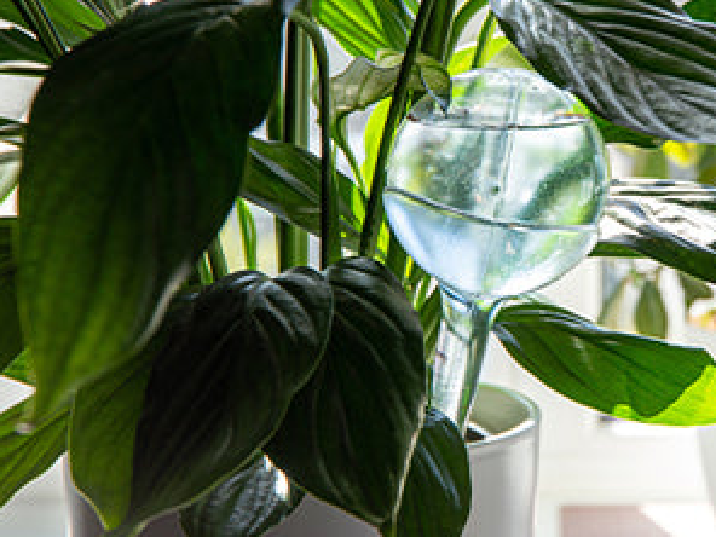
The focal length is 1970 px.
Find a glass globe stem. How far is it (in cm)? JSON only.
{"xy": [460, 354], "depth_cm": 82.0}
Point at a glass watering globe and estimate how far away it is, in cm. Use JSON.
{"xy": [492, 206], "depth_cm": 73.7}
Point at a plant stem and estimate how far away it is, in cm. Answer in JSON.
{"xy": [296, 90], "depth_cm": 88.0}
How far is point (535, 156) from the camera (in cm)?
73.6
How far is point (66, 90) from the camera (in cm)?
61.4
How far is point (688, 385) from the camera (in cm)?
85.8
